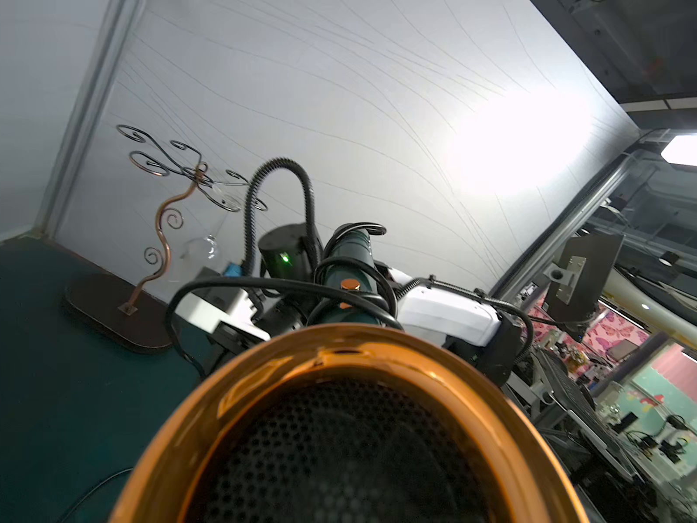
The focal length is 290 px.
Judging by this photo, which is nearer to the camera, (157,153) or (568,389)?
(157,153)

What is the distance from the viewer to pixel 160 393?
20.40 inches

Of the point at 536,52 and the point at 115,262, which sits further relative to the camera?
the point at 115,262

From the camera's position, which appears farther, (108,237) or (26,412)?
(108,237)

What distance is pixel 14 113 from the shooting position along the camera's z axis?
0.454 m

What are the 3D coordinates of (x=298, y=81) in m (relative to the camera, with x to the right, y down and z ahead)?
(-0.104, -0.350, 0.596)

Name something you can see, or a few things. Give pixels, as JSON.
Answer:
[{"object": "copper-rimmed grille", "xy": [339, 362]}]

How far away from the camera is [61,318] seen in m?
0.507

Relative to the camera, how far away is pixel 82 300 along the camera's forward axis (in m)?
0.538

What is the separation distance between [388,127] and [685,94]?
2885 millimetres

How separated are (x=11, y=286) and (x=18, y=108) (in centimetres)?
27.8

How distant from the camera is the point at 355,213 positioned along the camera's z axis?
0.705m

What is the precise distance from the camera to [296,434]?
65mm

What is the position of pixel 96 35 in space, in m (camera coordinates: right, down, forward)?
(-0.459, -0.384, 0.513)

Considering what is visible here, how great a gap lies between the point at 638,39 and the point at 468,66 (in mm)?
2559

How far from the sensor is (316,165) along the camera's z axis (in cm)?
65.8

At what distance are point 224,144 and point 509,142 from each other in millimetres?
643

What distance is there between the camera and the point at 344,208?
69.8 centimetres
